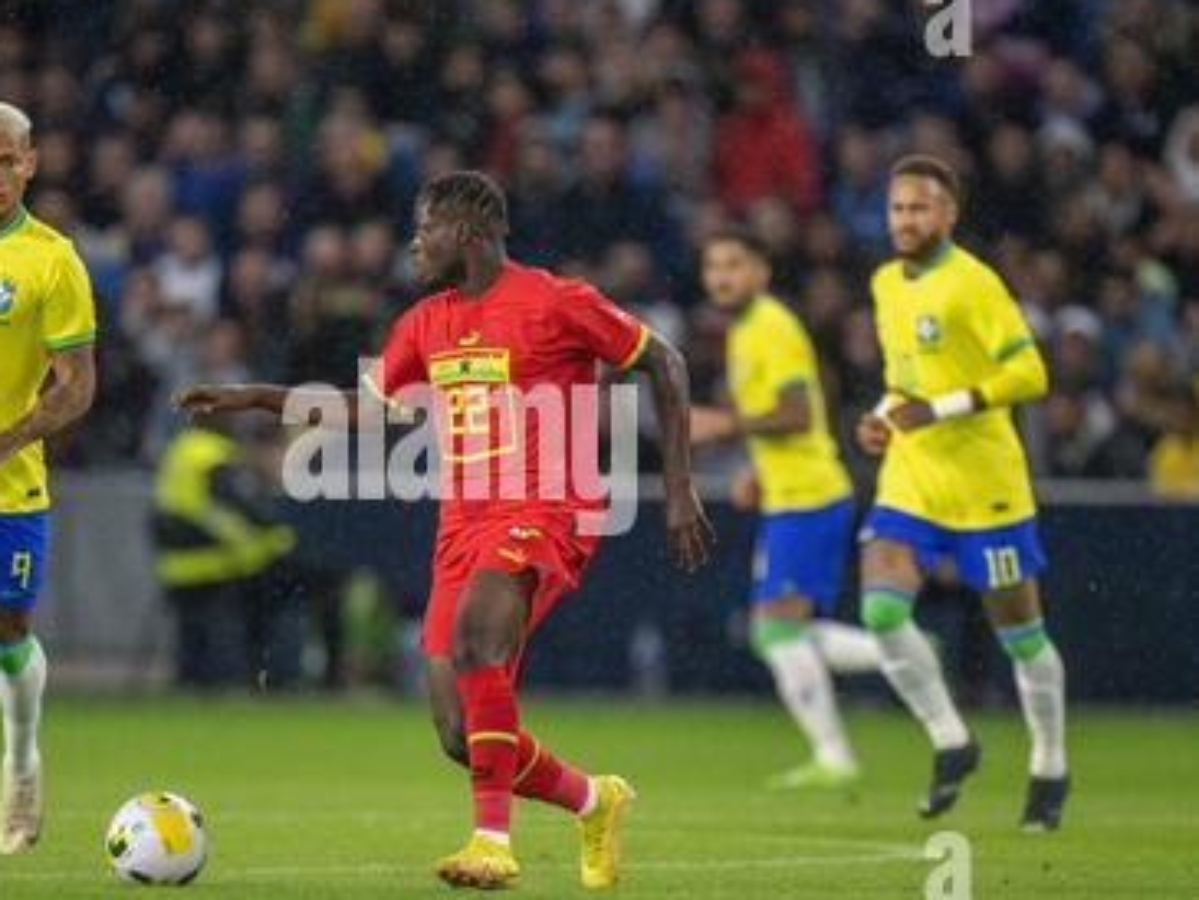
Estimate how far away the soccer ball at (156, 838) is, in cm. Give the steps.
Edges: (105, 837), (207, 837)
Actual span ≈ 31.7 cm
Span in the image = 207 - 105 = 102 px
Focal length ≈ 3430 px
Depth = focal length * actual span / span in the image = 3430 * 31.7 / 102 = 1066.0 cm
